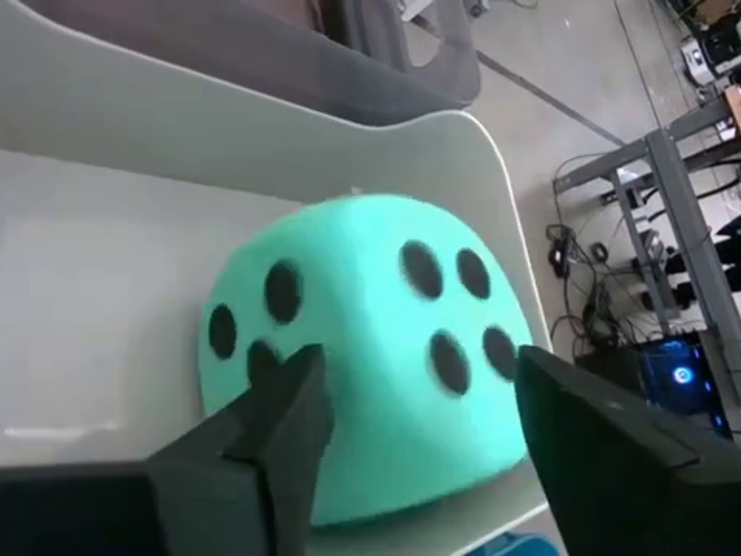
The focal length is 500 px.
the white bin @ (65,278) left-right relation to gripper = left
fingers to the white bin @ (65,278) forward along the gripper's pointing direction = 40 mm
